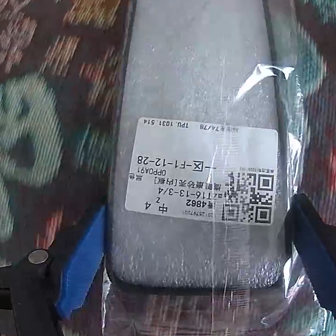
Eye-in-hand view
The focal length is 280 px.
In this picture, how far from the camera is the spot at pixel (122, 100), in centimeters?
It's roughly 11 cm from the lens.
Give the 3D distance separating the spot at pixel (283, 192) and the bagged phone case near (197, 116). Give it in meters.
Straight line: 0.04 m.
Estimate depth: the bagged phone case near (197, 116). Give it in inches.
It's about 4 in away.
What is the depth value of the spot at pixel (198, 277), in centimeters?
Roughly 10 cm.
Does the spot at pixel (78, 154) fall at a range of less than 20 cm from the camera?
yep
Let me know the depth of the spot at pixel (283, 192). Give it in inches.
It's roughly 4 in from the lens.
